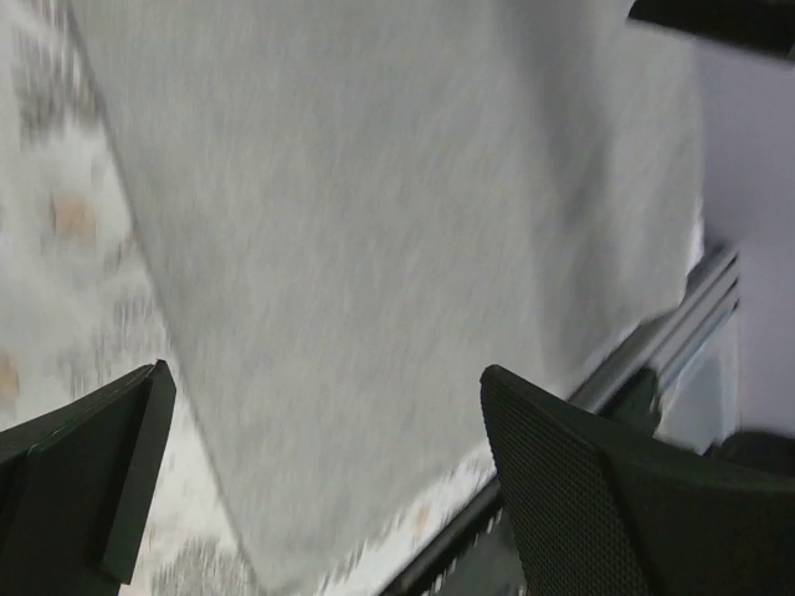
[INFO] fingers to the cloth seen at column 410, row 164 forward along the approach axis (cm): 16.0
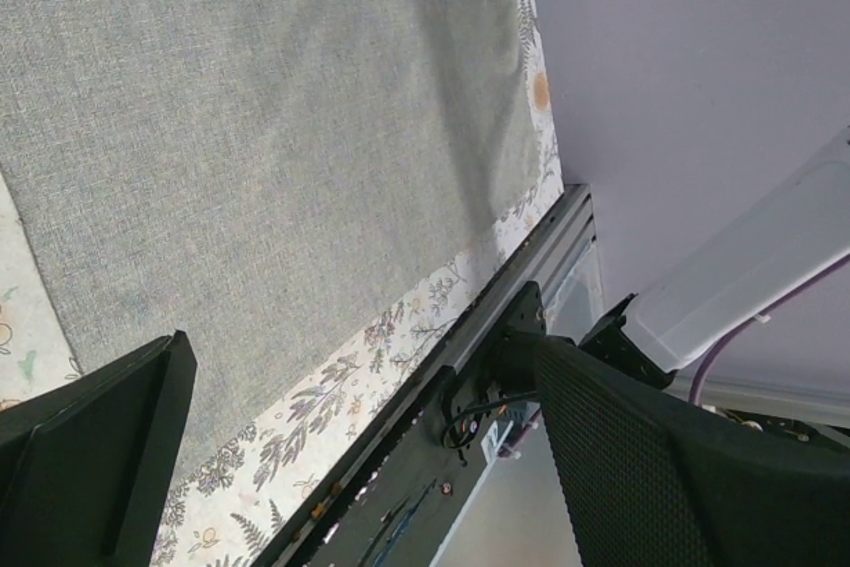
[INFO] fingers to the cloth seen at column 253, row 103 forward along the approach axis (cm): 19.2
